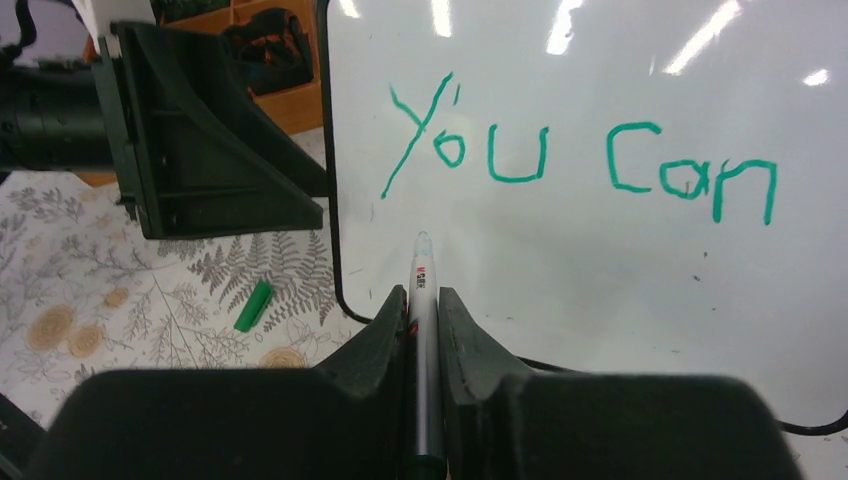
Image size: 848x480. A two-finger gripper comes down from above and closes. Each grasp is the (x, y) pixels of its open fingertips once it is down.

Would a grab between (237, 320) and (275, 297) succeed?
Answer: No

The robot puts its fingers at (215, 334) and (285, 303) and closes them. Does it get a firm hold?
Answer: No

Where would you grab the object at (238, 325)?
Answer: [[234, 341], [275, 277]]

